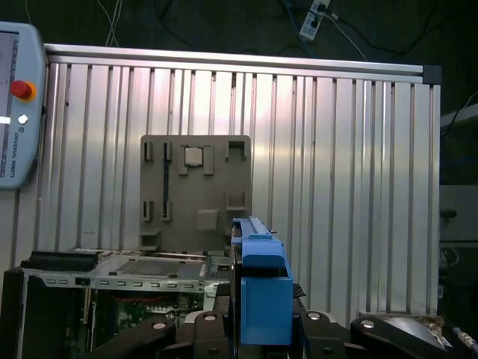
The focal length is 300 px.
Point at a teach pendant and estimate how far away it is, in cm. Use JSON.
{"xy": [15, 105], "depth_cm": 52.2}
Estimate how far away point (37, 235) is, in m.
0.554
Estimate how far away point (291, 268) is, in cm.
56.7
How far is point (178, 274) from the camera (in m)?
0.418
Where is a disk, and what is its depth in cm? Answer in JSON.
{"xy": [261, 292], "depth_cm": 12.0}
